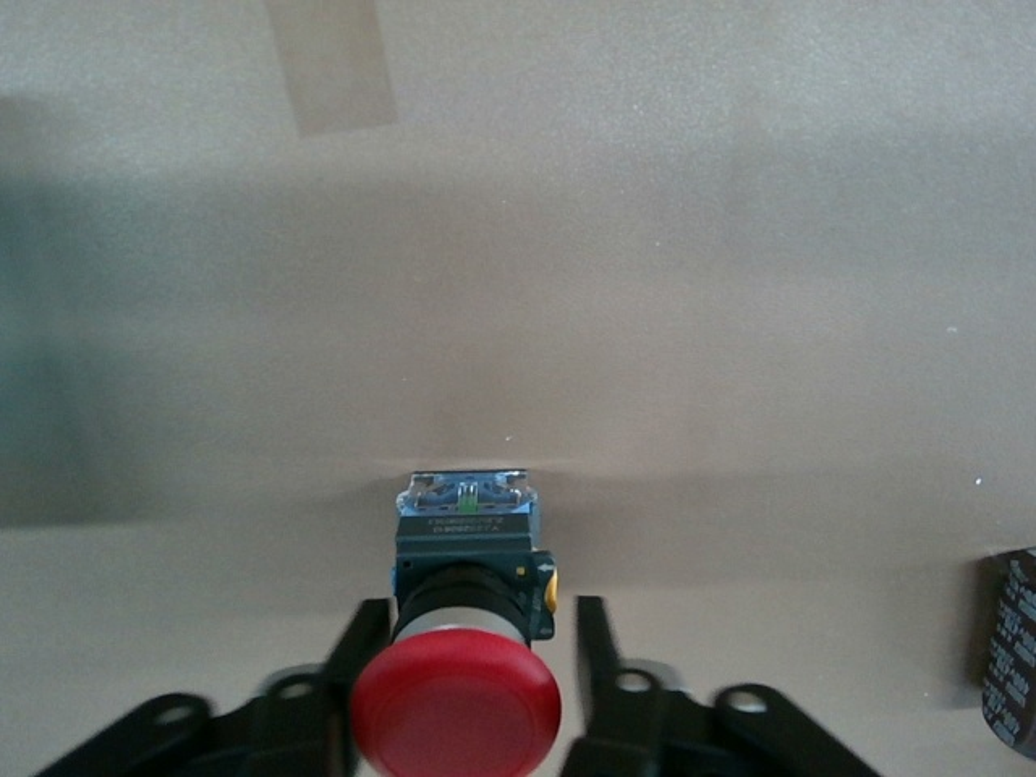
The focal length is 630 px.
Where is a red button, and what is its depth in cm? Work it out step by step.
Location: (450, 703)
Edges: (352, 702), (559, 702)
Span in the image = 559 − 352 = 207 px
Actual span ≈ 4.0 cm
Distance from the camera = focal length × actual span ÷ span in the image = 630 × 4.0 ÷ 207 = 12.2 cm
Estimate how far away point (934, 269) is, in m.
0.169
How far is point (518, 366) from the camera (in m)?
0.173
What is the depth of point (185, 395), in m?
0.172
